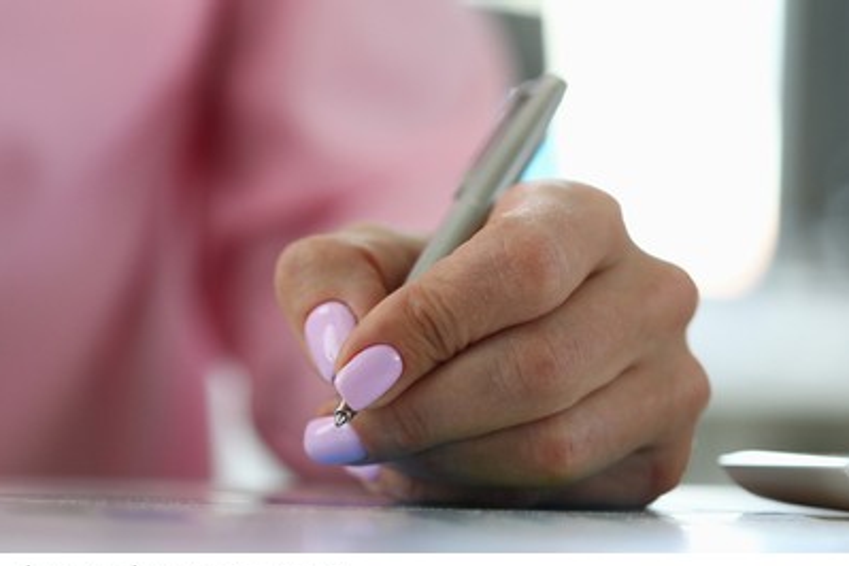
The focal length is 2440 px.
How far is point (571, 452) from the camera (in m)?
0.583
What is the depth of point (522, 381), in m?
0.569
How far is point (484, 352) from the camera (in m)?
0.563
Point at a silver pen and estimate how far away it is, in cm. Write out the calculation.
Pixel: (488, 177)
Edges: (335, 424), (552, 75)
Span in the image = sqrt((552 - 335)^2 + (424 - 75)^2) = 411 px
Real span: about 10.0 cm
Distance = focal length * real span / span in the image = 2440 * 10.0 / 411 = 59.4 cm
